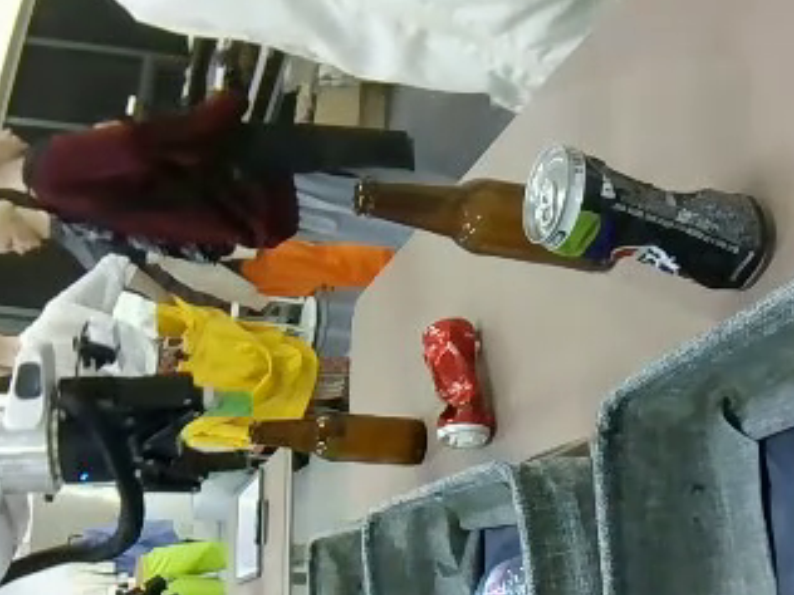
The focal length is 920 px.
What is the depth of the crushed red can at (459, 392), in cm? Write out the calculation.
Actual span ≈ 12.4 cm
Opposite edges: (447, 318), (469, 445)
Apparent span = √((469 − 447)² + (445 − 318)²) = 129 px
Distance from the camera = focal length × actual span ÷ apparent span = 920 × 12.4 ÷ 129 = 88.4 cm
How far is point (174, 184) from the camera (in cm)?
204.5
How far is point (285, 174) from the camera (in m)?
2.24
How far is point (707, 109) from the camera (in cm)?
54.7
